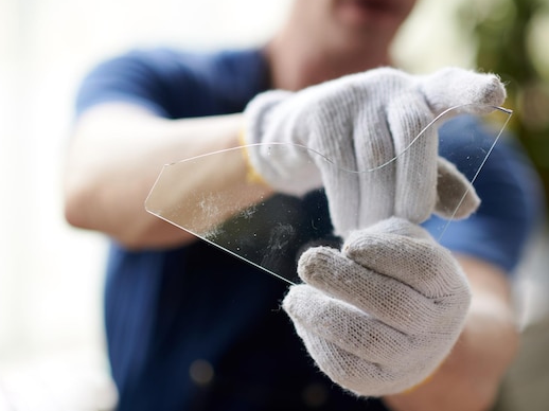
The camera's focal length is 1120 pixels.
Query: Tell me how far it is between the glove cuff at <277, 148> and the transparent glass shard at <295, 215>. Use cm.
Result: Around 4.7 cm.
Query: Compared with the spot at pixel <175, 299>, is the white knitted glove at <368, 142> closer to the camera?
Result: yep
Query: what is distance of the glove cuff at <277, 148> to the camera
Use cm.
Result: It's roughly 76.3 cm from the lens.
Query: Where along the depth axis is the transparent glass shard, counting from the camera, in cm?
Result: The depth is 75.7 cm.
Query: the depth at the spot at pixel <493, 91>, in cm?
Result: Depth: 71.9 cm.
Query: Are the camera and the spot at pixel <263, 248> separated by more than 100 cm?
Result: nope
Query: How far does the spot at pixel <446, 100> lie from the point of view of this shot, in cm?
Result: Depth: 73.8 cm.
